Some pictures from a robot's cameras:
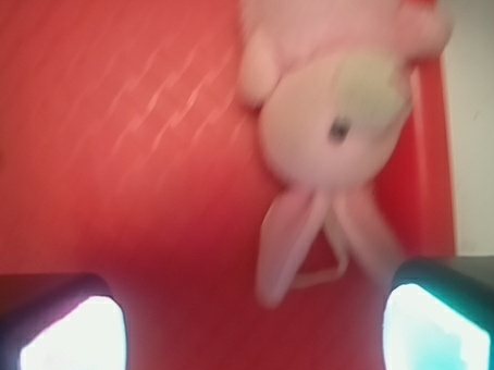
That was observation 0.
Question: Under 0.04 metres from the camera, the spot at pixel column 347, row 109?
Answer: no

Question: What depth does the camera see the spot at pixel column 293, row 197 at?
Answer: ~0.099 metres

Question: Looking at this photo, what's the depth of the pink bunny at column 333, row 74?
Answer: ~0.076 metres

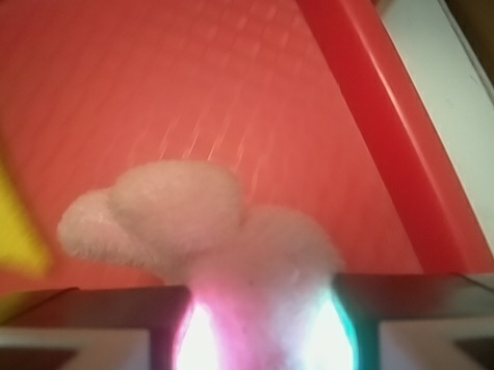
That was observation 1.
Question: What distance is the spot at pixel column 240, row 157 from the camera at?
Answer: ~0.117 metres

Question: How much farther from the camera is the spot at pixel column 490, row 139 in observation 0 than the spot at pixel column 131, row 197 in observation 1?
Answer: 0.023 metres

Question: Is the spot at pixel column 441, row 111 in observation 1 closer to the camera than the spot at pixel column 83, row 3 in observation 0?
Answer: no

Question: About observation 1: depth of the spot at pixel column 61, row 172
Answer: ~0.111 metres

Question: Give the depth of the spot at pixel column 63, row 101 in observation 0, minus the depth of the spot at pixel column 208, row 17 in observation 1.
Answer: -0.020 metres

